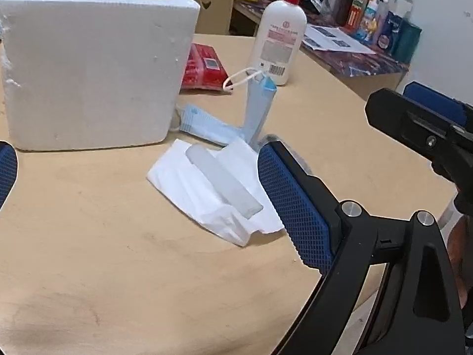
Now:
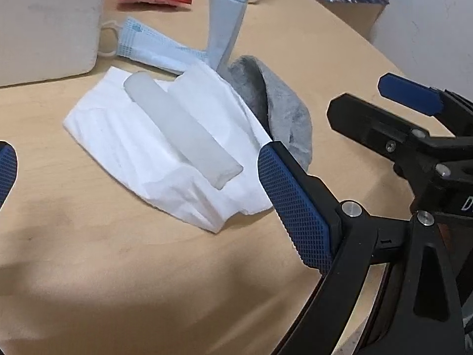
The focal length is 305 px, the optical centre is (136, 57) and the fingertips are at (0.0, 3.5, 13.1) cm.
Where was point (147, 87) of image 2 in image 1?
[202, 154]
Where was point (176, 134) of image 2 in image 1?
[220, 186]
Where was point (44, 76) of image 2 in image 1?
[129, 142]
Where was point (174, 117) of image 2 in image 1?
[220, 174]
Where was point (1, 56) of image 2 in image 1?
[104, 128]
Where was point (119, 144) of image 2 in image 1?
[184, 191]
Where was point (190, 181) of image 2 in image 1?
[229, 213]
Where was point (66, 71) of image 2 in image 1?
[146, 140]
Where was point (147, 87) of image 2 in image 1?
[201, 154]
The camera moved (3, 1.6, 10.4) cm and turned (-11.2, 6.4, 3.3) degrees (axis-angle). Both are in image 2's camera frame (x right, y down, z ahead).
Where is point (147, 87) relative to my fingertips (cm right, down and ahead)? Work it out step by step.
Match in image 1: (202, 154)
Lens distortion: too large to triangulate
Depth by eye ≈ 22.1 cm
Right of the camera = (x − centre x) × depth / focal length = (147 − 136) × 22.1 / 305 = 0.8 cm
Down from the camera = (y − centre y) × depth / focal length = (87 − 57) × 22.1 / 305 = 2.2 cm
Offset = (right, down, depth) − fingertips = (0.8, 2.2, 22.1) − (0.0, 3.5, 13.1) = (0.8, -1.3, 9.0) cm
Would closing now pinch that exact spot? no
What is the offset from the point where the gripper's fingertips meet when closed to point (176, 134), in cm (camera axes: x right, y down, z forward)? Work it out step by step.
Match in image 1: (220, 186)
Lens distortion: too large to triangulate
Depth by eye ≈ 18.5 cm
Right of the camera = (x − centre x) × depth / focal length = (176 − 136) × 18.5 / 305 = 2.4 cm
Down from the camera = (y − centre y) × depth / focal length = (134 − 57) × 18.5 / 305 = 4.7 cm
Offset = (right, down, depth) − fingertips = (2.4, 4.7, 18.5) − (0.0, 3.5, 13.1) = (2.4, 1.2, 5.4) cm
Would closing now pinch that exact spot? no
